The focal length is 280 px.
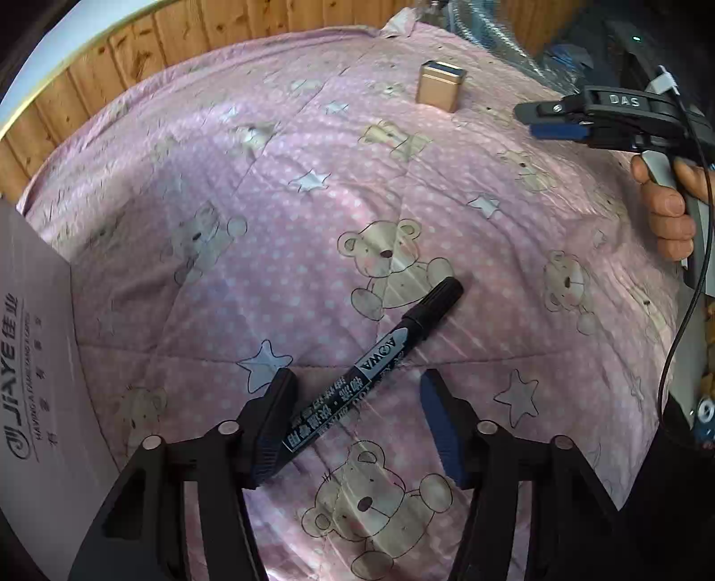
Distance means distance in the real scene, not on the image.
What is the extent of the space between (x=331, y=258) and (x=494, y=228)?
0.358 ft

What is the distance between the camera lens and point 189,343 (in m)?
0.127

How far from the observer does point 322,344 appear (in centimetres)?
12.9

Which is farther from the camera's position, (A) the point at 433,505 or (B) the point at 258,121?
(B) the point at 258,121

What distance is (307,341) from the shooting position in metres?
0.130

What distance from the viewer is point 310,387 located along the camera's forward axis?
121mm

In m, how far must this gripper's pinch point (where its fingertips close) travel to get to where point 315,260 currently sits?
0.065

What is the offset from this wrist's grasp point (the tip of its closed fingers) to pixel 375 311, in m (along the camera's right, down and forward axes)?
(0.009, -0.031, 0.006)

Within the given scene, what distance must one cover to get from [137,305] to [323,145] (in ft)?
0.604

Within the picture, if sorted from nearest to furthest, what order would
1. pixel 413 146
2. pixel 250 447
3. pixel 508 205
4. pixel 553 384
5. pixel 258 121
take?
pixel 250 447 < pixel 553 384 < pixel 508 205 < pixel 413 146 < pixel 258 121

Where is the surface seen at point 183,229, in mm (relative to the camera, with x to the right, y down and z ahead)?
(-123, -52, 162)

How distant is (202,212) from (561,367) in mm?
253

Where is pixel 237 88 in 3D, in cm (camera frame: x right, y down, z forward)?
(-17.4, -31.4, 28.1)

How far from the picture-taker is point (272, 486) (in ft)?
0.322

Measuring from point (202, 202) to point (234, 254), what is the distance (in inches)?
2.66

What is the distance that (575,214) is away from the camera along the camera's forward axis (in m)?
0.175

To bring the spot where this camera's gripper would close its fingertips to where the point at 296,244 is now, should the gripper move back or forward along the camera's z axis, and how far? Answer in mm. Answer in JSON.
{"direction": "forward", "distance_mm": 23}

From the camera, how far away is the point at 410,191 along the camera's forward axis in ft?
0.572

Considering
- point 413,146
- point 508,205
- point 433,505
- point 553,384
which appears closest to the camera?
point 433,505

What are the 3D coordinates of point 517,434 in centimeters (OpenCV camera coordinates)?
(7.8, 6.4, 10.6)

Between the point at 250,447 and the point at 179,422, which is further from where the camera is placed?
the point at 179,422

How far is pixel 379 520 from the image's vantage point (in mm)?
92

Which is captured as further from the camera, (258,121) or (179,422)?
(258,121)

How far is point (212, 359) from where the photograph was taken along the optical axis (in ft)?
0.406

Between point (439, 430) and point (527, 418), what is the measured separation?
0.062 meters

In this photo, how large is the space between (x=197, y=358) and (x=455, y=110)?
33.6cm

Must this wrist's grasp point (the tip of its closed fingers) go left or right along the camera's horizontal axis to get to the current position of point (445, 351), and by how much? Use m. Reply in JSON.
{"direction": "right", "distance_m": 0.043}
